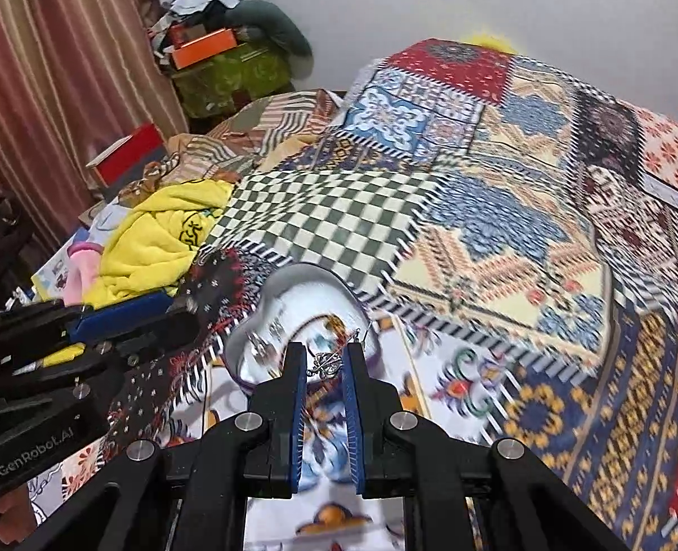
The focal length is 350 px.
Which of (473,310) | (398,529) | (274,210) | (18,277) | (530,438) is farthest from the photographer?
(18,277)

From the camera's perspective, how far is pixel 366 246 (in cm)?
29.1

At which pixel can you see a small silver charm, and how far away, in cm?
(327, 362), 21.6 cm

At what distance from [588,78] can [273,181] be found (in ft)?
4.28

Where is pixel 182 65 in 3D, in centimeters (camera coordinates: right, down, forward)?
(-67.7, -92.8, 122.0)

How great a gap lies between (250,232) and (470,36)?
1317mm

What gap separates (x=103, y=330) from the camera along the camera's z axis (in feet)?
0.45

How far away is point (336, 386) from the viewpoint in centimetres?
21.7

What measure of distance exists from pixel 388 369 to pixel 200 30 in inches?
63.17

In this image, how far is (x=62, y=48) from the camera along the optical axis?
1001 mm

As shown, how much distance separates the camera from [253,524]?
16.1 cm

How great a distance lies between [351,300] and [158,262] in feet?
1.16

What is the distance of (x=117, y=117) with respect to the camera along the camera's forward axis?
1390 mm

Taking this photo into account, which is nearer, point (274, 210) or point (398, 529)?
point (398, 529)

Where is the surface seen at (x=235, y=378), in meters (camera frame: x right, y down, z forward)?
(-0.065, 0.066, 0.208)

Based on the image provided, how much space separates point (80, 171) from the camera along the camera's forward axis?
1322 mm

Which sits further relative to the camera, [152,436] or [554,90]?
[554,90]

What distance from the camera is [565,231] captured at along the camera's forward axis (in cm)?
26.5
